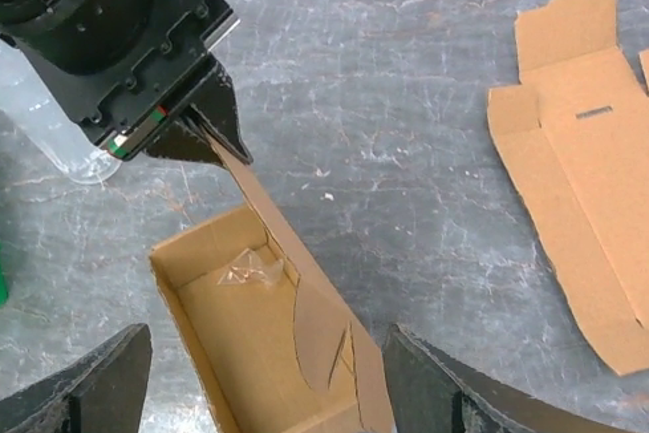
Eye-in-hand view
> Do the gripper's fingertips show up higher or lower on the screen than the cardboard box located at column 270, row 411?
higher
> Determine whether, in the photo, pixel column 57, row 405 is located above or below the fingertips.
below
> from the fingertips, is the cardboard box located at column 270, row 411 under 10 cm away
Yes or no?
no
